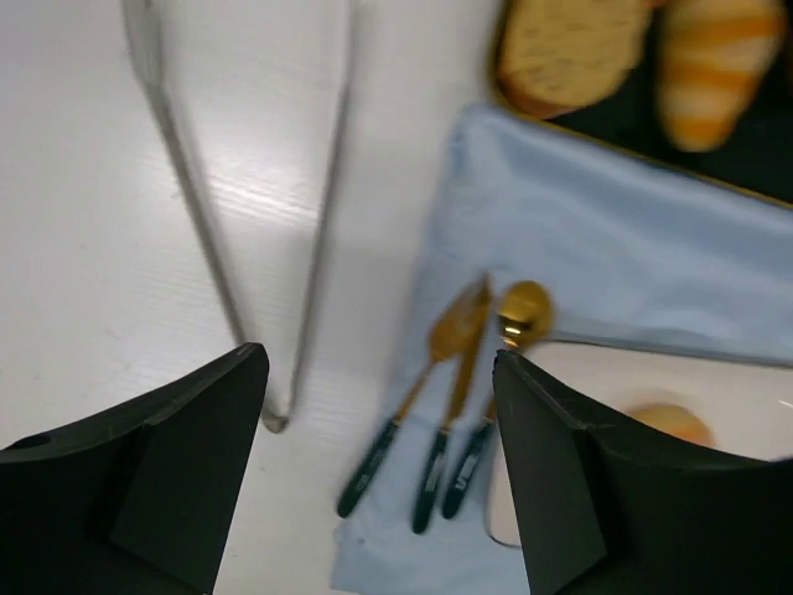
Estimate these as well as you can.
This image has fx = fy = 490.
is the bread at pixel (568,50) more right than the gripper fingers yep
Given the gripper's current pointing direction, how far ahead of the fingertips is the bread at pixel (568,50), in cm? 19.7
